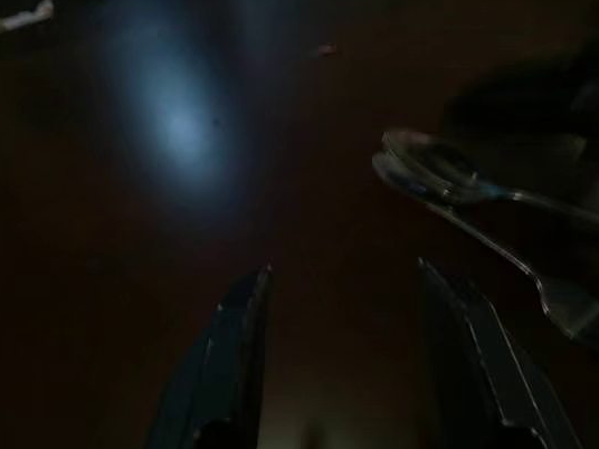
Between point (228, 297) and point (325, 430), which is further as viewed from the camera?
point (325, 430)

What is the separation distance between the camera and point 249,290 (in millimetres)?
96

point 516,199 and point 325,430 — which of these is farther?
point 516,199

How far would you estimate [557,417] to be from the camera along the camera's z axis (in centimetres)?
6.6

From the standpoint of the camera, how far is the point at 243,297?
9.3 cm

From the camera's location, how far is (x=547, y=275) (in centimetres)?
21.1

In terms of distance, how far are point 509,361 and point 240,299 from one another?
0.164ft

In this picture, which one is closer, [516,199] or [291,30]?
[516,199]

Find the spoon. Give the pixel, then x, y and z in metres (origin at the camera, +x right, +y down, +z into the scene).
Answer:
(446, 171), at (0.081, -0.029, 0.251)

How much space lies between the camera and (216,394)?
0.228 feet

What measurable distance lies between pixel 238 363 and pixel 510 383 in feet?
0.141

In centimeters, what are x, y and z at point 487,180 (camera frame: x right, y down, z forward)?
(10.7, -2.5, 25.6)

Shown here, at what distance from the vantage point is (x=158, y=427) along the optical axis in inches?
2.62

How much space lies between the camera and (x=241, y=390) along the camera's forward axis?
7.1 centimetres

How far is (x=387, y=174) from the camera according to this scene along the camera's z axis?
0.268 meters

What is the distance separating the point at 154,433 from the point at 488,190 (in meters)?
0.228

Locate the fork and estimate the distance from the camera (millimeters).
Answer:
[580,317], 194 millimeters

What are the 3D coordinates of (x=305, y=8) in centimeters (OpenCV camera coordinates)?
(0.6, -21.9, 45.7)

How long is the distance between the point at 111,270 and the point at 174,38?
0.282m
